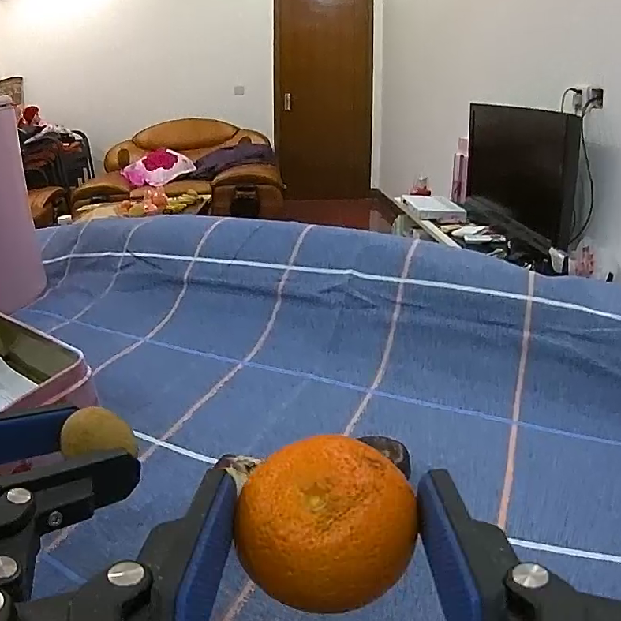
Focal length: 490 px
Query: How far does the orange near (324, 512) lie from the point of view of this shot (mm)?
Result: That's 104 mm.
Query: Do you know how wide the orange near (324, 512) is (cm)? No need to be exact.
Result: The orange near (324, 512): about 4 cm.
